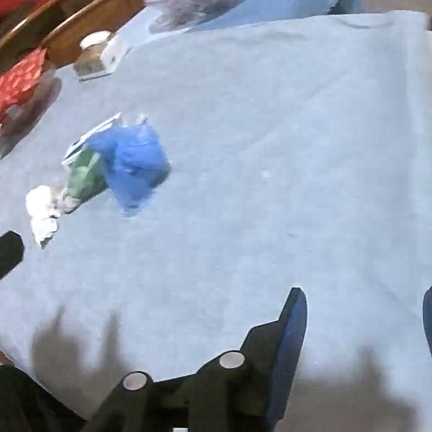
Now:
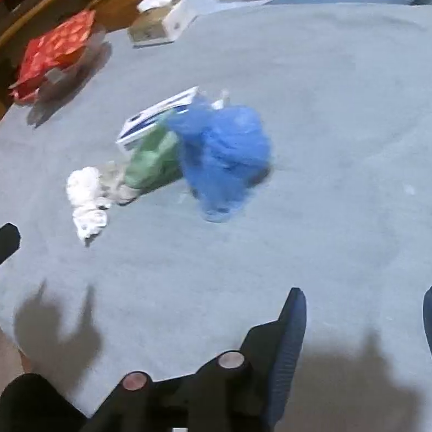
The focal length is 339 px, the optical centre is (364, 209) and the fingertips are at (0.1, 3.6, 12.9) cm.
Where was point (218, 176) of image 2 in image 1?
[126, 180]
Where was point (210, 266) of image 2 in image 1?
[124, 250]
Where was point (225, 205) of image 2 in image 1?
[135, 202]
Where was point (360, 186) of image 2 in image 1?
[230, 176]
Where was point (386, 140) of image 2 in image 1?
[258, 137]
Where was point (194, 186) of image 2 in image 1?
[114, 190]
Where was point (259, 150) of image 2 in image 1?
[153, 156]
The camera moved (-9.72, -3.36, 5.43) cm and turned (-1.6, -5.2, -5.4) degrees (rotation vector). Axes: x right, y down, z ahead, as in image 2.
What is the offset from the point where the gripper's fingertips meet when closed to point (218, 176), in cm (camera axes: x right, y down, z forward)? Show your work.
In image 1: (126, 180)
Lens distortion: too large to triangulate
Depth by eye: about 24.6 cm
Right of the camera: about -11.4 cm
Down from the camera: about -2.6 cm
Offset = (right, down, depth) - fingertips = (-11.4, -2.6, 24.6) - (0.1, 3.6, 12.9) = (-11.5, -6.2, 11.7) cm
Between the fingers? no
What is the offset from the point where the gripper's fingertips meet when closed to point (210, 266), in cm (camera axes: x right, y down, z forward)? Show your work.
In image 1: (124, 250)
Lens distortion: large, but it has little effect on this depth
Corrected for the turn = (124, 250) rotated by (1.6, 5.2, 5.4) degrees = (166, 218)
Shift in y = 218 - 266 = -48 px
Pixels from centre = 218 - 209 = 9 px
Depth = (focal length * move down - pixels from centre * move ahead) / shift = (339 * (-3.36) - 9 * 5.43) / (-48) = (-1139.04 - 48.87) / (-48) = -1187.91 / (-48) = 24.7 cm
Right of the camera: about -12.3 cm
Down from the camera: about 4.6 cm
Offset = (right, down, depth) - fingertips = (-12.3, 4.6, 24.7) - (0.1, 3.6, 12.9) = (-12.4, 1.0, 11.8) cm
Between the fingers? no
